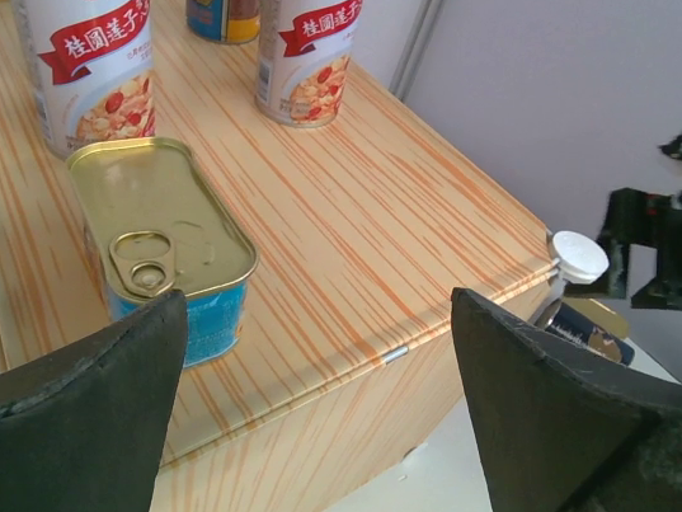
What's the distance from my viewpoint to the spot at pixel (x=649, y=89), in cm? 67.9 centimetres
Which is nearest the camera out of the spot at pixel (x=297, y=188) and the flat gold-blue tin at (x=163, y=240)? The flat gold-blue tin at (x=163, y=240)
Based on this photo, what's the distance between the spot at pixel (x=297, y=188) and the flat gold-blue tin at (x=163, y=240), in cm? 12.9 centimetres
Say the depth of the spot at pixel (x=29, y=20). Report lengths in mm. 222 millimetres
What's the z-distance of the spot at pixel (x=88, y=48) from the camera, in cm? 23.2 centimetres
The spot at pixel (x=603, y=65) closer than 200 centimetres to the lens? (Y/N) Y
